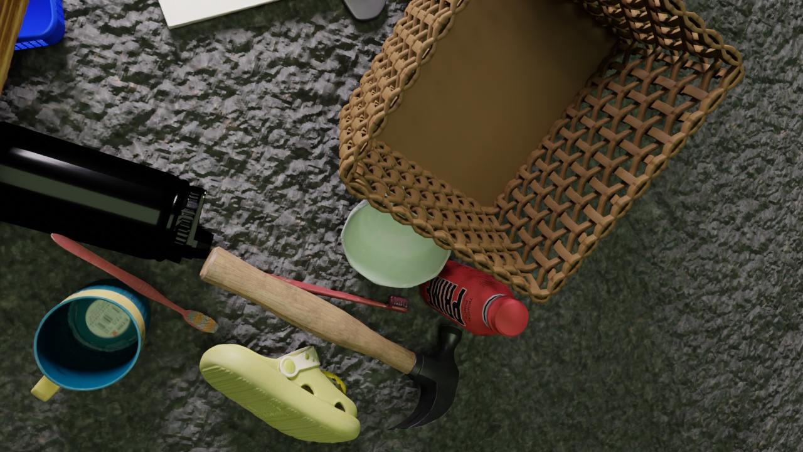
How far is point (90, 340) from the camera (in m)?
0.49
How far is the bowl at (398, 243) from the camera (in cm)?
62.9
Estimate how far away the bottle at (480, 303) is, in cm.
60.9
